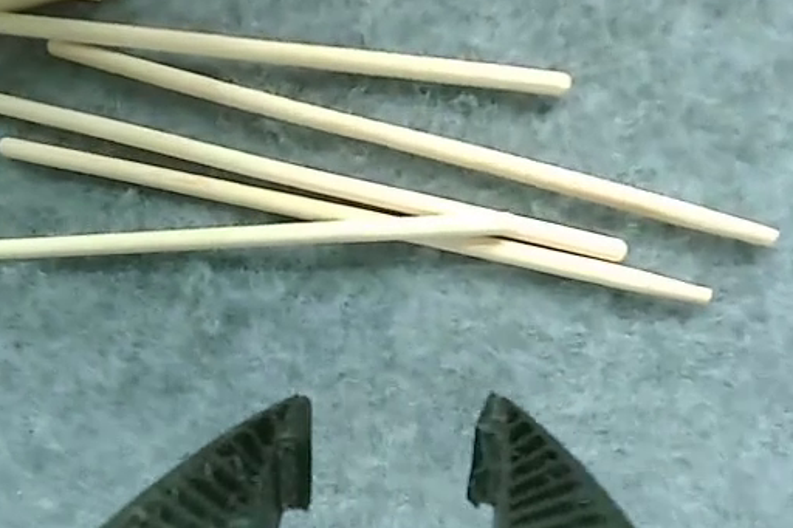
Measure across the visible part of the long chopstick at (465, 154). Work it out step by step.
Physical size ~ 19.3 cm
Opposite edges: (51, 45), (777, 237)
Size in pixels = sqrt((777 - 51)**2 + (237 - 45)**2) = 751 px
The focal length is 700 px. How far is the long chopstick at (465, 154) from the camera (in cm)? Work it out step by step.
Distance = focal length * physical size / size in pixels = 700 * 19.3 / 751 = 18.0 cm
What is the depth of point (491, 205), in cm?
17.8
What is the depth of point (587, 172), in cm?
17.5
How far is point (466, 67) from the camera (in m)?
0.175
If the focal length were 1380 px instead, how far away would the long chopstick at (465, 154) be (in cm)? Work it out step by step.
Distance = focal length * physical size / size in pixels = 1380 * 19.3 / 751 = 35.5 cm
